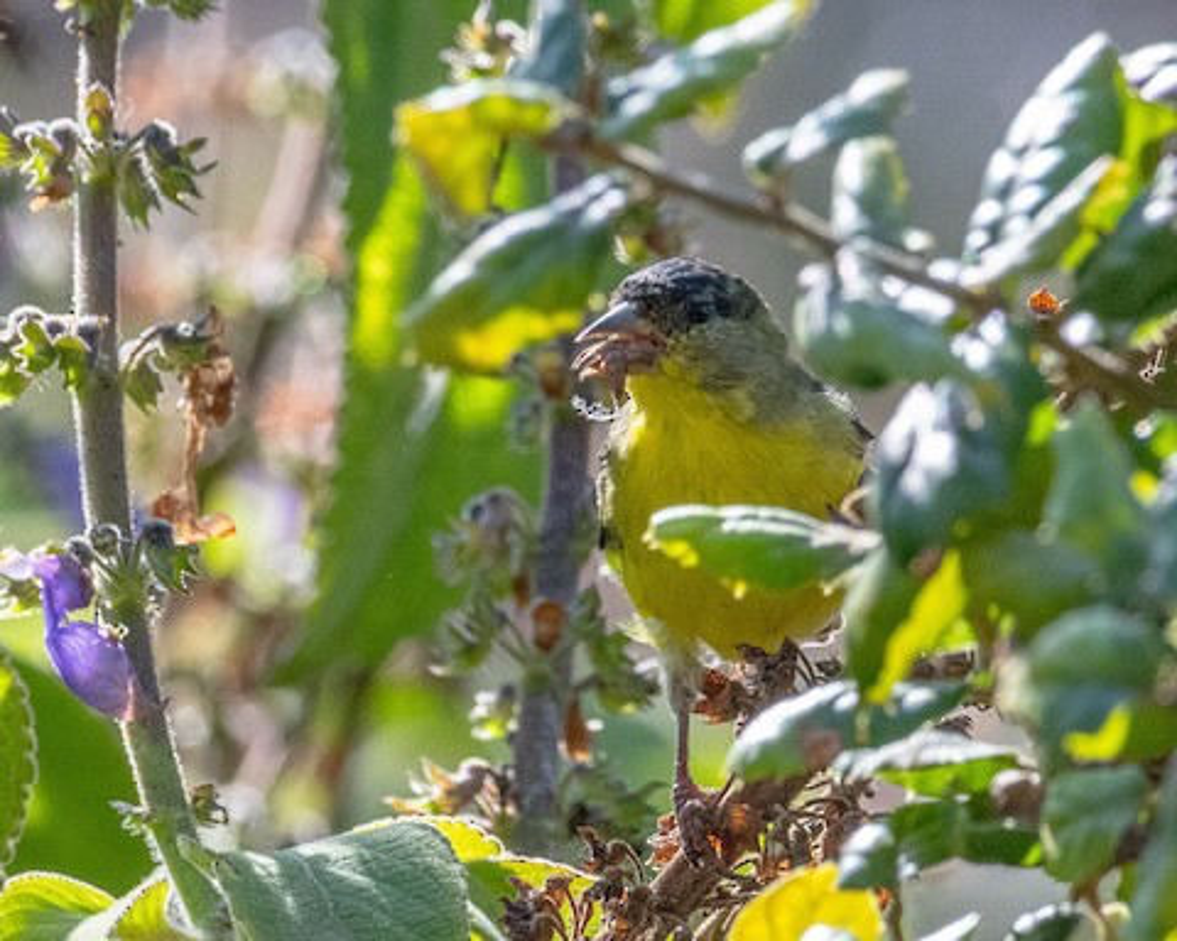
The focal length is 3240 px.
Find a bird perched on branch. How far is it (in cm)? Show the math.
Location: (712, 454)
Endpoints: (687, 841), (697, 263)
Apparent span = sqrt((697 - 687)^2 + (841 - 263)^2) = 578 px
Physical span: about 9.0 cm
Distance from the camera = focal length * physical span / apparent span = 3240 * 9.0 / 578 = 50.4 cm
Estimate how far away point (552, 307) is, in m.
0.26
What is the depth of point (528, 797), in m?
0.41
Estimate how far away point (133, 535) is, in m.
0.34
